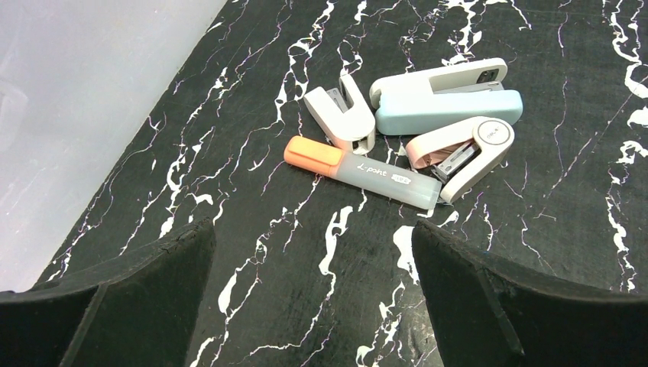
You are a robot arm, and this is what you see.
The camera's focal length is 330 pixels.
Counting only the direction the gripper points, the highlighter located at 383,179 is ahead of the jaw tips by 71 mm.
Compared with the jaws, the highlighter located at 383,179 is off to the right.
